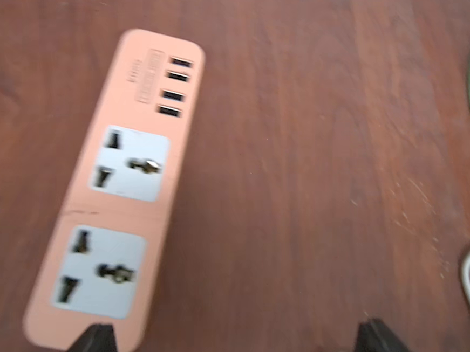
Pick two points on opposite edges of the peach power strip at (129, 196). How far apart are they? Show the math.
Actual size: about 5.0 cm
Edges: (71, 182), (171, 207)
Size in pixels = sqrt((171 - 71)^2 + (207 - 182)^2) = 103 px
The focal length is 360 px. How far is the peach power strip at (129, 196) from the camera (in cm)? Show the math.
Distance from the camera = focal length * actual size / size in pixels = 360 * 5.0 / 103 = 17.5 cm
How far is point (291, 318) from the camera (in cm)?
19.4
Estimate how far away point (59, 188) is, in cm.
20.0
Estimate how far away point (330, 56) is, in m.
0.27
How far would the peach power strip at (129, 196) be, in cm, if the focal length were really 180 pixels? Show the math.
Distance from the camera = focal length * actual size / size in pixels = 180 * 5.0 / 103 = 8.7 cm
